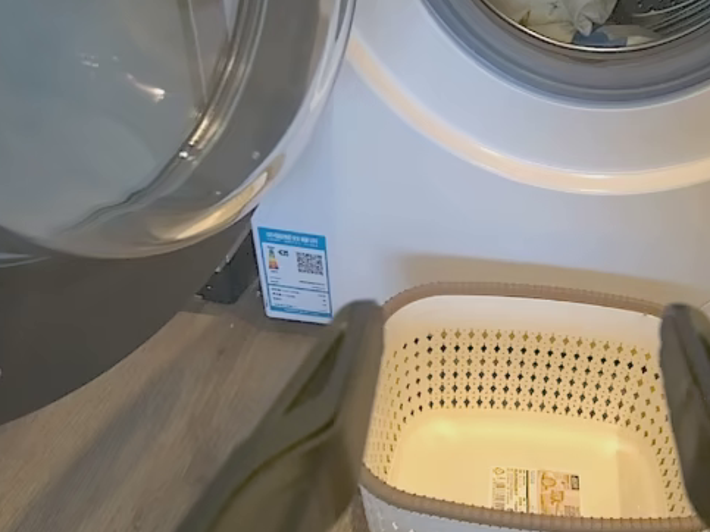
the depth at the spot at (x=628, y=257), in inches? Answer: The range from the camera to the spot at (x=628, y=257) is 25.7 in.
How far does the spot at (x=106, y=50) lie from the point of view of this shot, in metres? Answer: The depth of the spot at (x=106, y=50) is 0.391 m.
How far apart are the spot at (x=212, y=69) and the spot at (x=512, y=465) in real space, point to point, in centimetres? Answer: The 3D distance between the spot at (x=212, y=69) and the spot at (x=512, y=465) comes to 44.2 cm.
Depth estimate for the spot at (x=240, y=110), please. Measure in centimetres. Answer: From the lens, the spot at (x=240, y=110) is about 45.7 cm away.
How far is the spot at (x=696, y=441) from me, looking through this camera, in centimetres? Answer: From the viewpoint of this photo, the spot at (x=696, y=441) is 7.8 cm away.
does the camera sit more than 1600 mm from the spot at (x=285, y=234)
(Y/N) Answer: N
